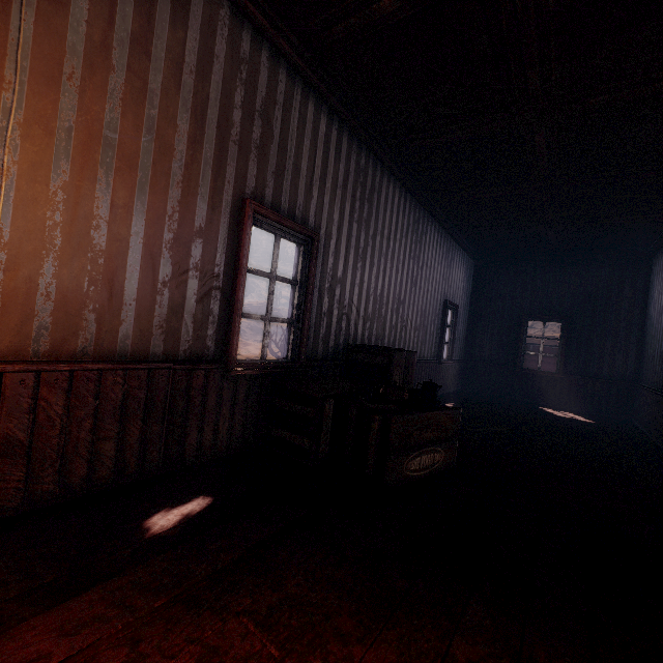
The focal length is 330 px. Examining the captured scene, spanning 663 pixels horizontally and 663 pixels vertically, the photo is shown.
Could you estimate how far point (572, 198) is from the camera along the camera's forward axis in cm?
563

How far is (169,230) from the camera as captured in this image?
8.00ft

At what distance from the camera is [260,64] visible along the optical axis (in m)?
2.95

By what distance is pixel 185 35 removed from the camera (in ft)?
7.88

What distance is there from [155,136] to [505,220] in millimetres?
6738

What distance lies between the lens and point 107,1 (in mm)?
2002

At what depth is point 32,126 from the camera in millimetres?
1789

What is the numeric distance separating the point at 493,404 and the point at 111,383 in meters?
7.60

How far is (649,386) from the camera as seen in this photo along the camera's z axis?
6609 mm

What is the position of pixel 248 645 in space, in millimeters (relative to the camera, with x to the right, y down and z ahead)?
(-318, 1199, 1265)

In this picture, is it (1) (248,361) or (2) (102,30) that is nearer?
(2) (102,30)

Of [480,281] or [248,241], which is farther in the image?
[480,281]

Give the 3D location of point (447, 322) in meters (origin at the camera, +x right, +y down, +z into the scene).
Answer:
(2.87, -0.22, 8.25)

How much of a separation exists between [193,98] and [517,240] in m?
7.90

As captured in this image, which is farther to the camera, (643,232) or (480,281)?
(480,281)

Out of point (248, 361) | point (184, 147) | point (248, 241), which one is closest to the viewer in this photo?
point (184, 147)

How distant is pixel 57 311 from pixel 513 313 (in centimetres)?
977

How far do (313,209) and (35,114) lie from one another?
239cm

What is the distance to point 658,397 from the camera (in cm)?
573

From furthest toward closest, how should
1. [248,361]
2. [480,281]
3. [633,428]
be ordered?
[480,281], [633,428], [248,361]

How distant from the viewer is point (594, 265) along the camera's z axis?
26.8 ft

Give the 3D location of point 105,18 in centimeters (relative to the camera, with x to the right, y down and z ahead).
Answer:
(-137, -189, 200)

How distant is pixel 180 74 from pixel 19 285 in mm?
1821
